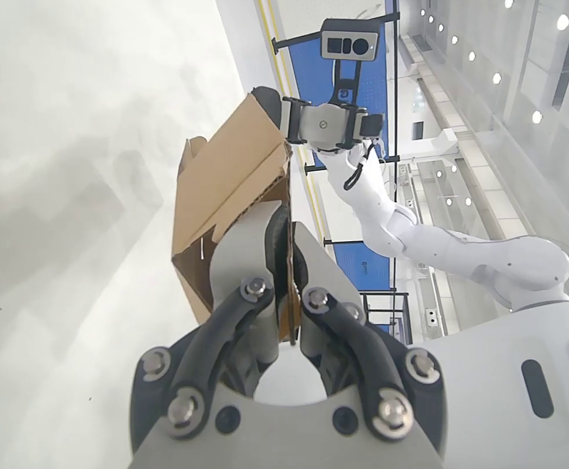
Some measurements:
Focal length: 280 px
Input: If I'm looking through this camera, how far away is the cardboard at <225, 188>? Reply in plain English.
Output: From where the picture was taken, the cardboard at <225, 188> is about 0.13 m away.
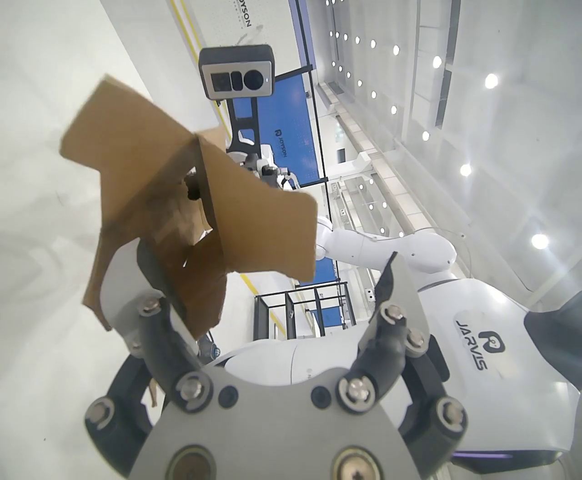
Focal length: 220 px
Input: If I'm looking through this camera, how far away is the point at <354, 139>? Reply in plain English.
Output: From where the picture was taken, the point at <354, 139> is about 5.83 m away.
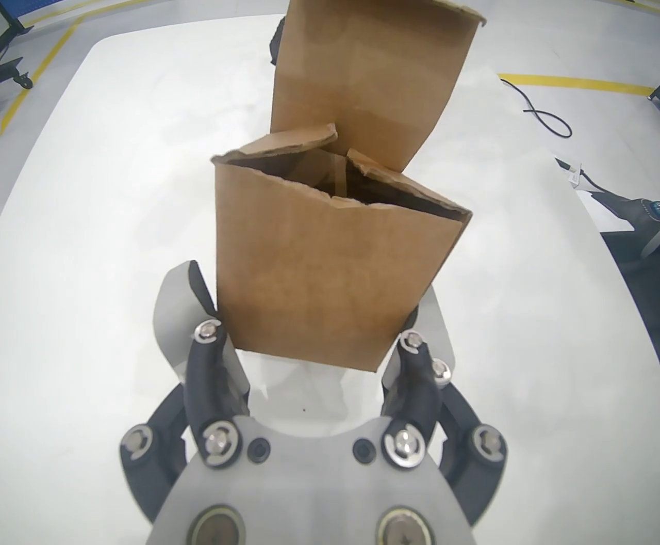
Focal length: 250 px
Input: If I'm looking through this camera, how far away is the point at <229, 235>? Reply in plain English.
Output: From where the picture was taken, the point at <229, 235> is about 0.09 m away.
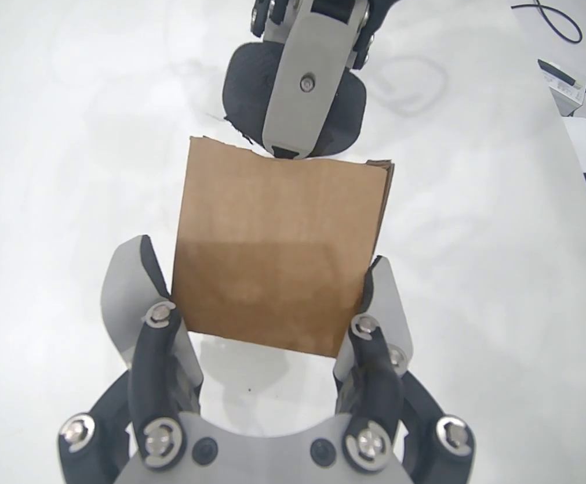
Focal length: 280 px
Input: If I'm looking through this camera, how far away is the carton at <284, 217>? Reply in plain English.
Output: From where the picture was taken, the carton at <284, 217> is about 0.11 m away.
